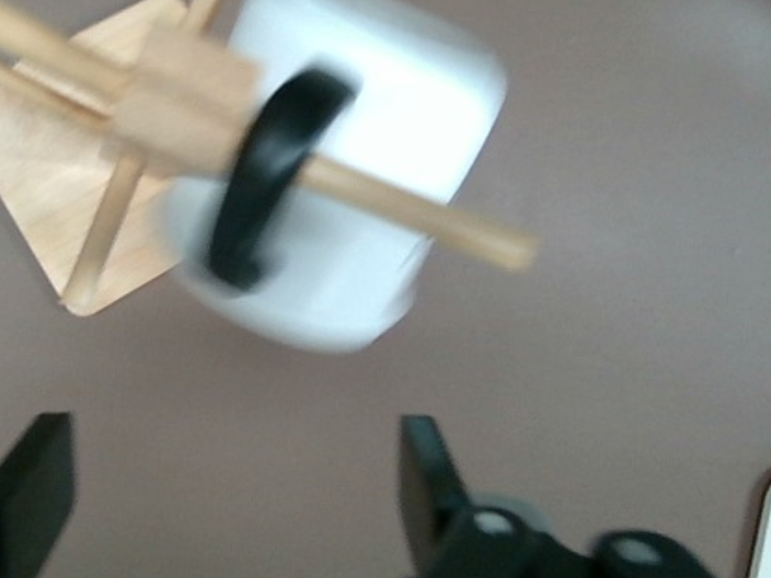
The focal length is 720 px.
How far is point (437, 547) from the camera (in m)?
0.117
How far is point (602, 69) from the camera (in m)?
0.562
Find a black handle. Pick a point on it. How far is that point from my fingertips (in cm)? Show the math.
Where the fingertips would meet: at (235, 467), depth ≈ 16.4 cm
Black handle: at (262, 181), depth ≈ 15.9 cm
Ahead = object depth − fingertip depth = 15.9 − 16.4 = -0.5 cm
Right of the fingertips ≈ 0.6 cm
Down from the fingertips ≈ -6.5 cm
Total distance = √(ahead² + right² + down²) = √((-0.5)² + 0.6² + (-6.5)²) = 6.5 cm
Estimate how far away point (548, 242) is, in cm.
55.3
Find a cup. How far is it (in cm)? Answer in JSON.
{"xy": [344, 158], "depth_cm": 19.3}
